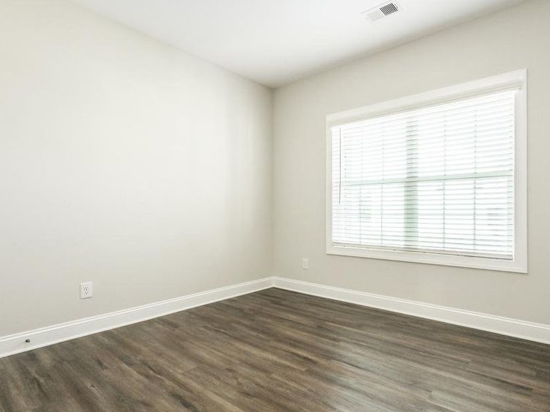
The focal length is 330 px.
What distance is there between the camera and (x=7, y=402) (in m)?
1.80

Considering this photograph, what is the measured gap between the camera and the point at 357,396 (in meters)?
1.84

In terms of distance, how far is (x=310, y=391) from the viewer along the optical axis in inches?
74.0

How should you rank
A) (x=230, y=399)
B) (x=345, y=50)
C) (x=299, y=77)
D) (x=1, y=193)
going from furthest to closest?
1. (x=299, y=77)
2. (x=345, y=50)
3. (x=1, y=193)
4. (x=230, y=399)

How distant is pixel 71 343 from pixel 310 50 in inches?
141

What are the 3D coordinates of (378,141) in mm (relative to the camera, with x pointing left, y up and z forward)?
(-1157, 722, 3695)

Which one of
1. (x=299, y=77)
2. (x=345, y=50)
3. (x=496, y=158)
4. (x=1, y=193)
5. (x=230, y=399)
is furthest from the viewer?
(x=299, y=77)

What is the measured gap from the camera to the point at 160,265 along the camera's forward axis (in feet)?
11.1

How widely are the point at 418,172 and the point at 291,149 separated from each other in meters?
1.72

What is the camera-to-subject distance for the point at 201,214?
3775 mm

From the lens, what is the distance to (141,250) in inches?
127

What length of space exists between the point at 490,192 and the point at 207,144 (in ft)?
9.59

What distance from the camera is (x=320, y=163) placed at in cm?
417

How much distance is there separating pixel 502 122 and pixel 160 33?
3.29 metres

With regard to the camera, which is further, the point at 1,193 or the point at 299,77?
the point at 299,77

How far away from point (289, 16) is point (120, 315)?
123 inches

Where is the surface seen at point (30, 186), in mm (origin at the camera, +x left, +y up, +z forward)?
(1881, 146, 2534)

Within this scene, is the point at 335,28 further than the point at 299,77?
No

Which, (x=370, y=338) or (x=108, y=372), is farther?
(x=370, y=338)

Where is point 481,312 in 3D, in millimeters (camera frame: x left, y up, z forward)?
(-1842, -953, 2932)

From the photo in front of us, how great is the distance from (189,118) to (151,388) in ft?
8.84

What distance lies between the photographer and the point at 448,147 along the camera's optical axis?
3183mm

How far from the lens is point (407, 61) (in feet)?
11.2
